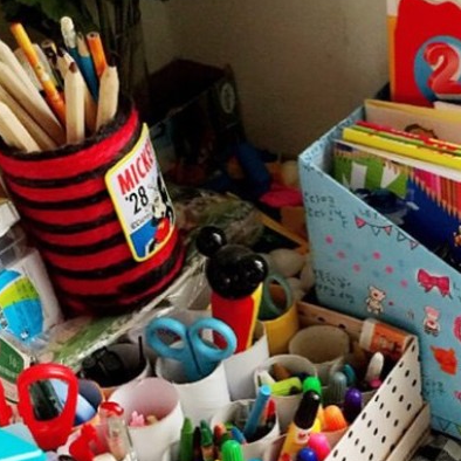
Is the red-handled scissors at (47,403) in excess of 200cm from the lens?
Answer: no
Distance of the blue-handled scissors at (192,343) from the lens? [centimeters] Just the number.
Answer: 105.0
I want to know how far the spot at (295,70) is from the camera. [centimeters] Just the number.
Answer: 130.4
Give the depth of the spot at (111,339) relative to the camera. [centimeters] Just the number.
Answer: 107.2
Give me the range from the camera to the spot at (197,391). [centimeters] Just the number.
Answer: 103.7
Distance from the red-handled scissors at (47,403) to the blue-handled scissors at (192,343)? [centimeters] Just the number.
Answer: 11.3
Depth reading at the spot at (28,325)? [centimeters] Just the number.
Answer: 106.4
